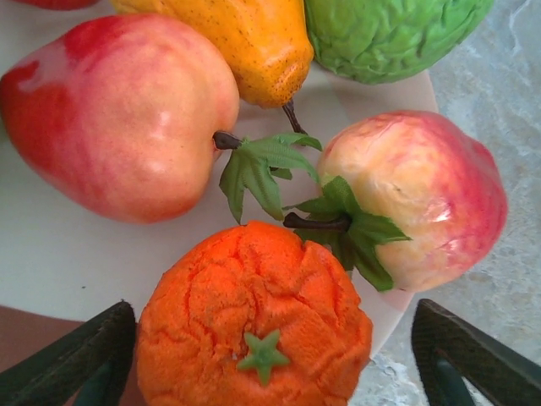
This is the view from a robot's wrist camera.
Input: Estimate the true distance between the crinkled orange seen at (254, 321) and the yellow pear seen at (245, 42).
Output: 3 inches
Input: Estimate the true distance between the green fruit seen at (389, 34) and the plate seen at (51, 271).
Output: 5 inches
Input: Estimate the true distance between the surface at (219, 32) and the surface at (392, 173).
Output: 3 inches
Input: Estimate the true distance between the surface at (187, 343) and the surface at (340, 109).
Output: 4 inches
Input: Estimate the true distance between the surface at (26, 246) and the surface at (519, 321).
Output: 8 inches
Input: Depth reading at the green fruit seen at (389, 34)?
Output: 4 inches
Input: The crinkled orange seen at (254, 321) and the yellow pear seen at (245, 42): which of them is farther from the lens?
Output: the yellow pear
